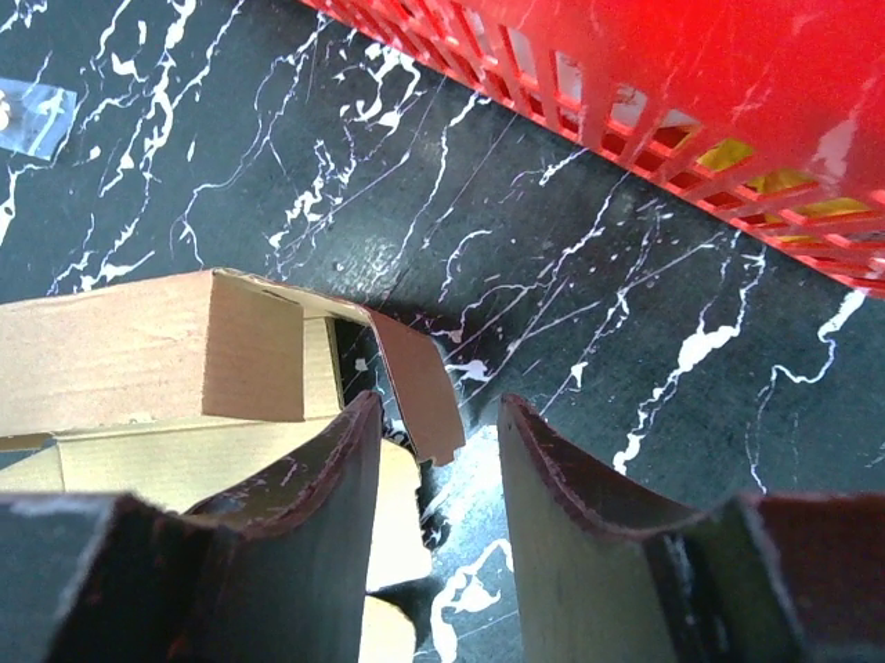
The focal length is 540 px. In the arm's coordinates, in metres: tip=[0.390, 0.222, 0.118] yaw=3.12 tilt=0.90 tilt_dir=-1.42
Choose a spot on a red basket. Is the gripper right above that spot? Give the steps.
Red basket: at (744, 107)
Spot straight below the gripper: (491, 380)
Gap right in the picture: about 0.076 m
Gap up in the picture: about 0.074 m
Picture right, in the arm's axes = (cos(yaw), sin(yaw)) = (cos(3.12), sin(3.12)) = (-1.000, 0.022)
Picture up, in the arm's axes = (-sin(yaw), cos(yaw)) = (-0.022, -1.000)
Move = gap right * picture right + gap up * picture up = 0.076 * (-1.000, 0.022) + 0.074 * (-0.022, -1.000) = (-0.078, -0.072) m
Goal = tip + move = (0.390, 0.222) + (-0.078, -0.072) = (0.312, 0.150) m
Distance to move = sqrt((-0.078)^2 + (-0.072)^2) = 0.106 m
Lined up (within 0.02 m)? 0.106 >= 0.02, so no
